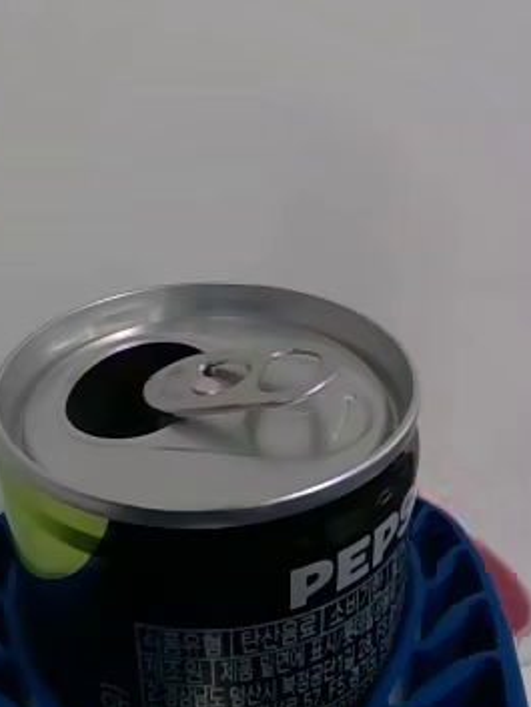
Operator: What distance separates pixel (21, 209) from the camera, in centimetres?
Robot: ~36.1 centimetres
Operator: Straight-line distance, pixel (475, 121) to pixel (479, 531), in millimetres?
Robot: ~357 millimetres
